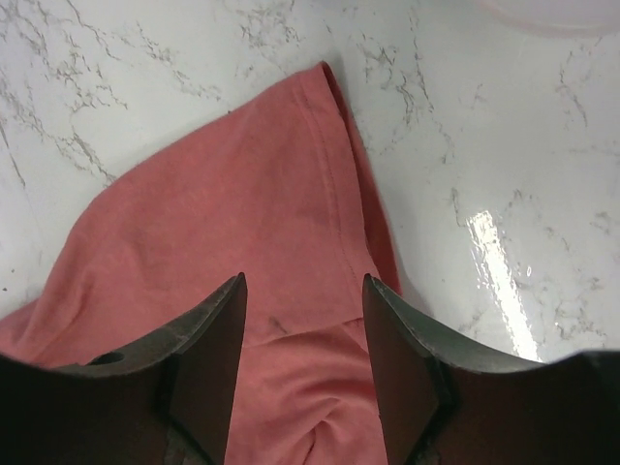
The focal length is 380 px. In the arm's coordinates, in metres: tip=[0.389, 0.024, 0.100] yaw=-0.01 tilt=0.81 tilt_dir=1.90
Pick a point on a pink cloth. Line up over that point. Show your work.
Pink cloth: at (265, 194)
Where the gripper would land: (345, 257)
Error right in the image ≈ -0.052 m
Error up in the image ≈ 0.035 m
Image right, in the arm's axes = (cos(yaw), sin(yaw)) = (cos(-0.01), sin(-0.01)) = (1.000, -0.010)
Image up, in the arm's axes = (-sin(yaw), cos(yaw)) = (0.010, 1.000)
Move = error right × image right + error up × image up = -0.052 × (1.000, -0.010) + 0.035 × (0.010, 1.000) = (-0.052, 0.036) m
Goal = tip + move = (0.389, 0.024) + (-0.052, 0.036) = (0.337, 0.060) m
Length of the move = √((-0.052)² + 0.036²) = 0.063 m
Lined up before moving (within 0.02 m)? 0.063 ≥ 0.02, so no
